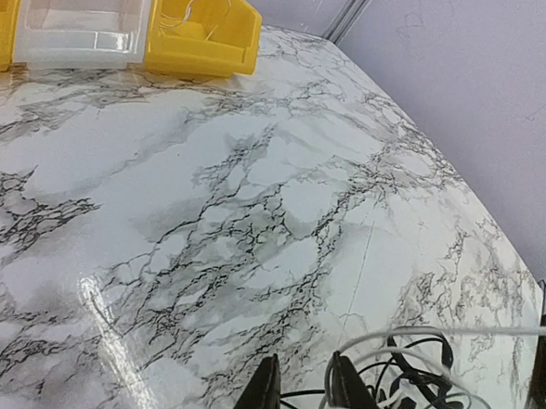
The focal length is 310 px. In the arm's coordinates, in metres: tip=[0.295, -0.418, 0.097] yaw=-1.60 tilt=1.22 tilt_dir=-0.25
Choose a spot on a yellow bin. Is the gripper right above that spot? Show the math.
Yellow bin: at (202, 31)
Where the gripper would land: (230, 394)
Error right in the image ~ -0.114 m
Error up in the image ~ 0.404 m
Image right, in the arm's axes = (cos(yaw), sin(yaw)) = (cos(-1.60), sin(-1.60)) = (-0.029, -1.000)
Image up, in the arm's axes = (-sin(yaw), cos(yaw)) = (1.000, -0.029)
Move = error right * image right + error up * image up = -0.114 * (-0.029, -1.000) + 0.404 * (1.000, -0.029) = (0.407, 0.102) m
New position = tip + move = (0.295, -0.418) + (0.407, 0.102) = (0.702, -0.316) m
Length of the move = sqrt(0.407**2 + 0.102**2) = 0.420 m
Lined up (within 0.02 m)? 0.420 >= 0.02, so no
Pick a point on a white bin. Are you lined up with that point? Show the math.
White bin: at (77, 22)
Where the gripper would land: (230, 394)
Error right in the image ~ -0.257 m
Error up in the image ~ 0.311 m
Image right, in the arm's axes = (cos(yaw), sin(yaw)) = (cos(-1.60), sin(-1.60)) = (-0.029, -1.000)
Image up, in the arm's axes = (-sin(yaw), cos(yaw)) = (1.000, -0.029)
Move = error right * image right + error up * image up = -0.257 * (-0.029, -1.000) + 0.311 * (1.000, -0.029) = (0.318, 0.248) m
New position = tip + move = (0.295, -0.418) + (0.318, 0.248) = (0.613, -0.170) m
Length of the move = sqrt(0.318**2 + 0.248**2) = 0.403 m
Lined up (within 0.02 m)? 0.403 >= 0.02, so no
